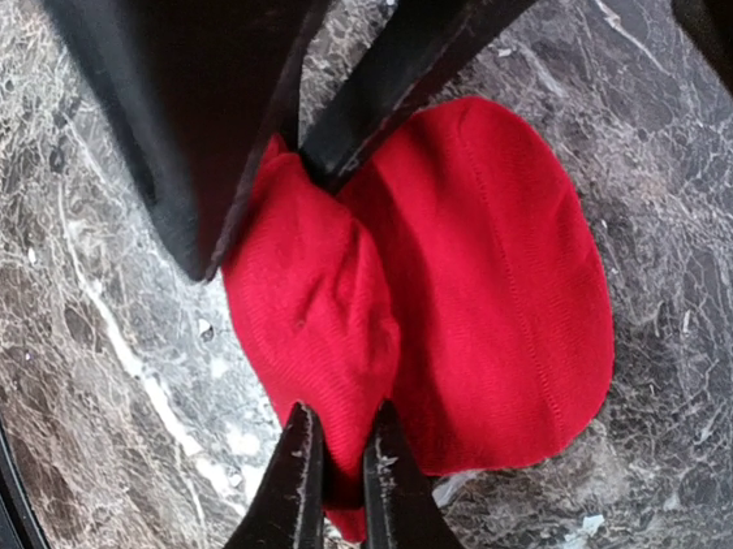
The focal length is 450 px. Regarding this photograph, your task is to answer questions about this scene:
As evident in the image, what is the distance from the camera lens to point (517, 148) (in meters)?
0.09

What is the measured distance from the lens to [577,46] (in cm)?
10.2

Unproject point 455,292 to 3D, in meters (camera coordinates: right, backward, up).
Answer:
(0.019, -0.095, -0.004)

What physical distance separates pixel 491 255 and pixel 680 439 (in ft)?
0.24

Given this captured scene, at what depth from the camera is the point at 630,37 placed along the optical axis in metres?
0.10

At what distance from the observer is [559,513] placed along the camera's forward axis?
0.10m

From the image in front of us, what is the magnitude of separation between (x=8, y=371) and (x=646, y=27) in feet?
0.76

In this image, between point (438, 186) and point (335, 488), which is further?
point (438, 186)

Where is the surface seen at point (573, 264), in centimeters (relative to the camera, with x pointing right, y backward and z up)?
(4.6, -9.2, 0.2)

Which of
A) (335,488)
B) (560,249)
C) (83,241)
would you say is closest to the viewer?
(335,488)

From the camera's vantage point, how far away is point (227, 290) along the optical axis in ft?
0.27

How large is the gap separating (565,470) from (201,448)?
9.5 centimetres

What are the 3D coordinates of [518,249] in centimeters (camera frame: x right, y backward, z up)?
(3.3, -9.3, 0.5)

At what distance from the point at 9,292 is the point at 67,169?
4.8 cm

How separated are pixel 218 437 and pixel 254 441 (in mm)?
10

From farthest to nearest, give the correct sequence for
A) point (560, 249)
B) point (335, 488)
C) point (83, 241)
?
point (83, 241) → point (560, 249) → point (335, 488)

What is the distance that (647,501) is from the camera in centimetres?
9.4

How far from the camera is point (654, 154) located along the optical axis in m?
0.10

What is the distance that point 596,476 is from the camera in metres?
0.10

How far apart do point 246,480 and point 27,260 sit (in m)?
0.10

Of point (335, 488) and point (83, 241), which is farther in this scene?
point (83, 241)

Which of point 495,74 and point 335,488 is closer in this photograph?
point 335,488

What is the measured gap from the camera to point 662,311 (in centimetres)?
9.6
